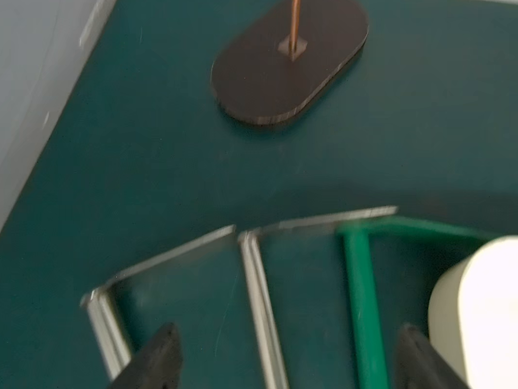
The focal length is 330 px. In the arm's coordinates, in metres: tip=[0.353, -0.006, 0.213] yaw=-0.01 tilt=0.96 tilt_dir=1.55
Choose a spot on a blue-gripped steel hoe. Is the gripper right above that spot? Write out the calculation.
Blue-gripped steel hoe: pixel (265, 323)
Spot straight below the gripper: (284, 348)
Error right in the picture ≈ -0.015 m
Error up in the picture ≈ 0.017 m
Picture right, in the arm's axes = (cos(yaw), sin(yaw)) = (cos(-0.01), sin(-0.01)) = (1.000, -0.010)
Picture up, in the arm's axes = (-sin(yaw), cos(yaw)) = (0.010, 1.000)
Move = error right × picture right + error up × picture up = -0.015 × (1.000, -0.010) + 0.017 × (0.010, 1.000) = (-0.015, 0.017) m
New position = tip + move = (0.353, -0.006) + (-0.015, 0.017) = (0.338, 0.011) m
Distance to move = √((-0.015)² + 0.017²) = 0.023 m
Lined up (within 0.02 m)? 0.023 ≥ 0.02, so no
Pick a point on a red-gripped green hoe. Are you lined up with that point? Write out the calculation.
Red-gripped green hoe: pixel (363, 323)
Spot straight below the gripper: (284, 348)
Error right in the picture ≈ 0.063 m
Error up in the picture ≈ 0.017 m
Picture right, in the arm's axes = (cos(yaw), sin(yaw)) = (cos(-0.01), sin(-0.01)) = (1.000, -0.010)
Picture up, in the arm's axes = (-sin(yaw), cos(yaw)) = (0.010, 1.000)
Move = error right × picture right + error up × picture up = 0.063 × (1.000, -0.010) + 0.017 × (0.010, 1.000) = (0.063, 0.016) m
New position = tip + move = (0.353, -0.006) + (0.063, 0.016) = (0.416, 0.010) m
Distance to move = √(0.063² + 0.016²) = 0.065 m
Lined up (within 0.02 m)? 0.065 ≥ 0.02, so no
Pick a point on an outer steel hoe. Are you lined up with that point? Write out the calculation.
Outer steel hoe: pixel (104, 323)
Spot straight below the gripper: (284, 348)
Error right in the picture ≈ -0.141 m
Error up in the picture ≈ 0.018 m
Picture right, in the arm's axes = (cos(yaw), sin(yaw)) = (cos(-0.01), sin(-0.01)) = (1.000, -0.010)
Picture up, in the arm's axes = (-sin(yaw), cos(yaw)) = (0.010, 1.000)
Move = error right × picture right + error up × picture up = -0.141 × (1.000, -0.010) + 0.018 × (0.010, 1.000) = (-0.141, 0.019) m
New position = tip + move = (0.353, -0.006) + (-0.141, 0.019) = (0.212, 0.013) m
Distance to move = √((-0.141)² + 0.019²) = 0.142 m
Lined up (within 0.02 m)? 0.142 ≥ 0.02, so no
